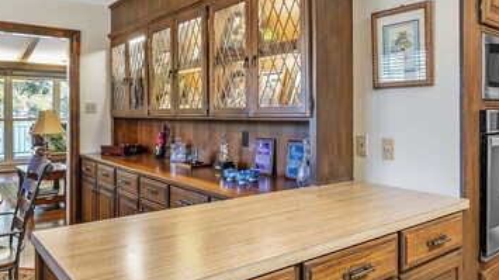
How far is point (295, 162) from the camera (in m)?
2.711
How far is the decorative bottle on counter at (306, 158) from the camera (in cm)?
245.6
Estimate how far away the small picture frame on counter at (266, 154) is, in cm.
294.3
